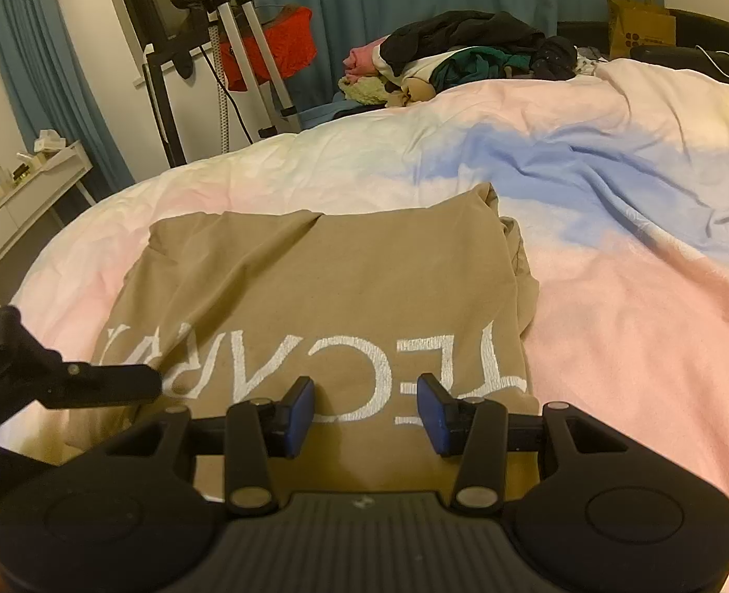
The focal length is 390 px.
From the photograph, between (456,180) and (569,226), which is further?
(456,180)

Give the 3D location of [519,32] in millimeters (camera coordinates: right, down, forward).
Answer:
(449, -766, 865)

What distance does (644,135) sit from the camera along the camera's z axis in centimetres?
31.6

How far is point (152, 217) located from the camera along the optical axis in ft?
1.431

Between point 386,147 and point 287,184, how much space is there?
0.119 m

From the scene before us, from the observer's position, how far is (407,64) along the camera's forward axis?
0.969m

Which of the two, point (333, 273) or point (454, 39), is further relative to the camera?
point (454, 39)

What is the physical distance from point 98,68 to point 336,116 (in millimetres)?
1232

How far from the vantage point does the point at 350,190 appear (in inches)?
14.49

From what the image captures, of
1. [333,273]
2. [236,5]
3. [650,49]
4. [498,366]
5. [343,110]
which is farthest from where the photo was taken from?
[343,110]

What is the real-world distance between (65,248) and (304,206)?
400mm

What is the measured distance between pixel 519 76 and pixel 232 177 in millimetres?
928

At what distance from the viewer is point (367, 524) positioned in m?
0.052

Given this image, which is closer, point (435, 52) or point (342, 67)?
point (435, 52)

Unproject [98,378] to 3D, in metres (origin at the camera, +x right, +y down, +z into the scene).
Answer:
(-0.105, 0.032, 0.124)

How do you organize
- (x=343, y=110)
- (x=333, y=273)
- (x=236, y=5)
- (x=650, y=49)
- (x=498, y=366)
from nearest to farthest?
(x=498, y=366)
(x=333, y=273)
(x=650, y=49)
(x=236, y=5)
(x=343, y=110)

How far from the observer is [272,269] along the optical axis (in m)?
0.213

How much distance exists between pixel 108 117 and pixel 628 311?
201.9 cm

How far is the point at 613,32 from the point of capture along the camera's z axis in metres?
0.983

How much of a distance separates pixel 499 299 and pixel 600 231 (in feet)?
0.485

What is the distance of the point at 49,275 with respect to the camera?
0.410m

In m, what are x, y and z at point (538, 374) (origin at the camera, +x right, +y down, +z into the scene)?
(0.088, 0.039, 0.179)

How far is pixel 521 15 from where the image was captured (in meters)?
1.087
